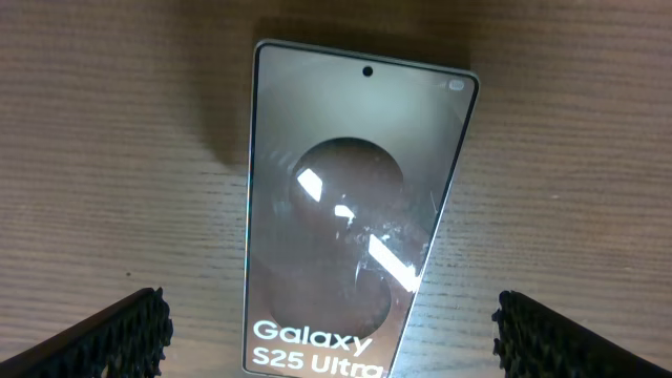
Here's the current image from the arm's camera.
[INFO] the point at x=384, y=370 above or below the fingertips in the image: below
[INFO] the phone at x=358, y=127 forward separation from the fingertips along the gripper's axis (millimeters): 51
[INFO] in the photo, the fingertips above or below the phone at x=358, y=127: below
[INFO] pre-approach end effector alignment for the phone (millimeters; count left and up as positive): (-8, 38)
